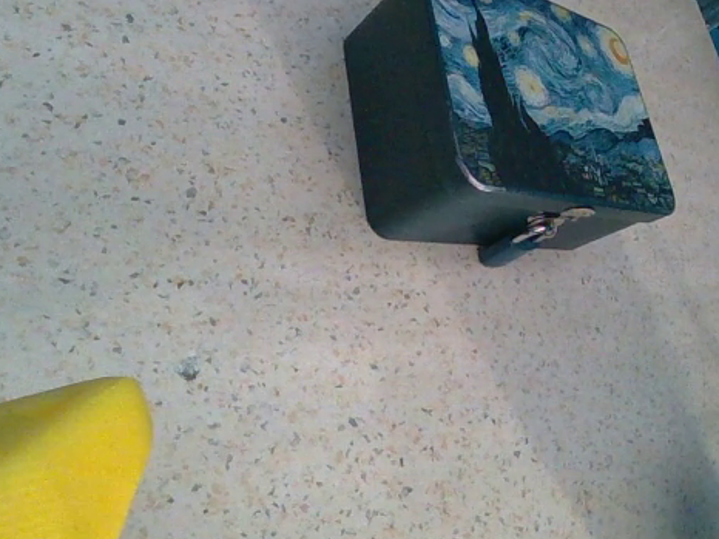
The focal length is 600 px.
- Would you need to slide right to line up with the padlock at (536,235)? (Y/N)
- Y.
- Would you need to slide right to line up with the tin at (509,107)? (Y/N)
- Y.
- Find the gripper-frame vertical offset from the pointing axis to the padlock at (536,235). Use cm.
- Down 9.6 cm.
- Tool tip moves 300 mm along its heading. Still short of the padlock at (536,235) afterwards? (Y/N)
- N.
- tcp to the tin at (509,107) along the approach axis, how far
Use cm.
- About 20.4 cm.
